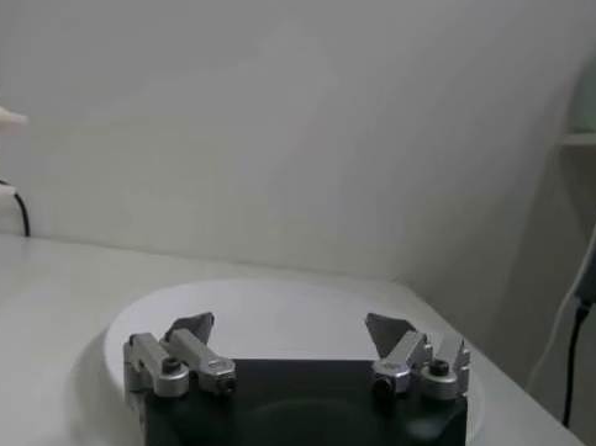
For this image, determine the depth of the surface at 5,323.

Close to 14 inches.

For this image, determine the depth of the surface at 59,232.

Close to 25 inches.

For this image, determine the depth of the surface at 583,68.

Close to 28 inches.

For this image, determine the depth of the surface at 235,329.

Close to 17 inches.

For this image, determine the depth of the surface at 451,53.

Close to 26 inches.

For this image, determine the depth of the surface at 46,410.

Close to 10 inches.

